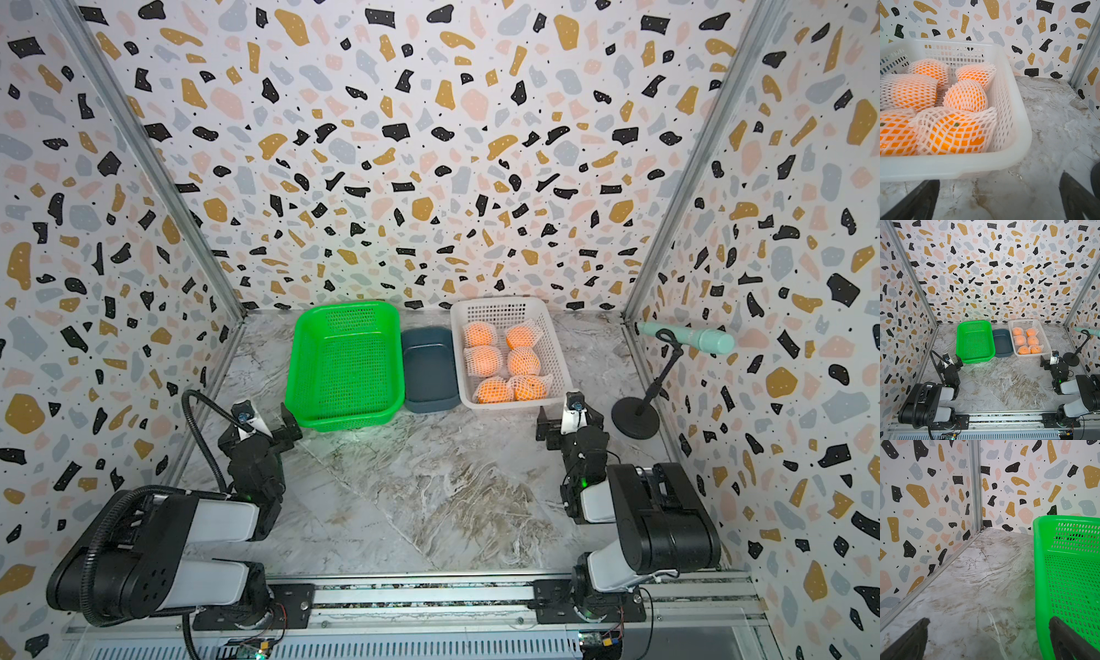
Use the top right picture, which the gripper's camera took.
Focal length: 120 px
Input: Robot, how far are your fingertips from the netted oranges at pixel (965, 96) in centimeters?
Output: Roughly 16.2 cm.
